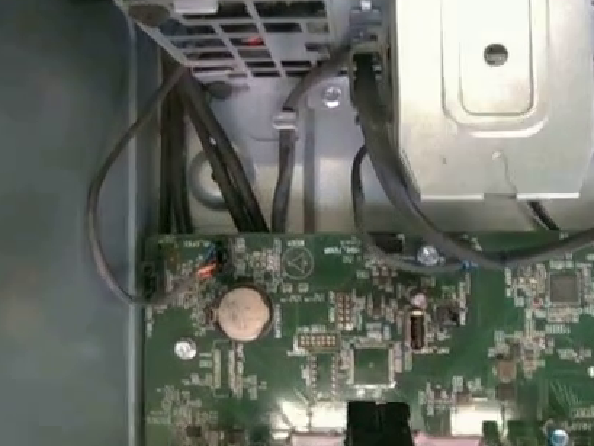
From where this photo was taken, how far away is the green motherboard @ [314, 340]? Use centimeters. A rough figure will do. Spell it out.
=> Twenty-two centimetres
Estimate the distance between the camera and point [273, 249]. Use centimeters. A rough figure will do. Spell it out.
=> Twenty-three centimetres
I want to know how far point [273, 249] is from the green motherboard @ [314, 340]. Use centimeters. A rough figure will do. Spell it out.
=> Four centimetres
Less than 10 centimetres between the lens and point [256, 119]? Yes or no?
=> No
Range to point [23, 299]? Use centimeters. A rough figure will do. Spell it out.
=> Fifteen centimetres
Determine whether point [121, 47] is positioned at a distance of less than 30 centimetres from the camera. Yes or no?
=> Yes
Which is the more distant of point [459, 143] and point [498, 442]?
=> Point [498, 442]
